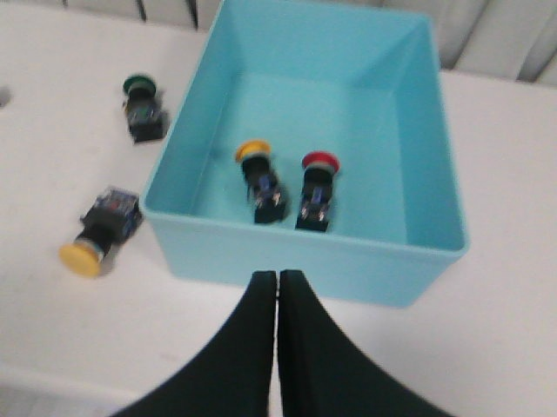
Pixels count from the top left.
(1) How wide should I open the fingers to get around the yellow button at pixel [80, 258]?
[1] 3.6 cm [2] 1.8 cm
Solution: 1
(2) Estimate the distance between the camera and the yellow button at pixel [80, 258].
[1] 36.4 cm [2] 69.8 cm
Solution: 1
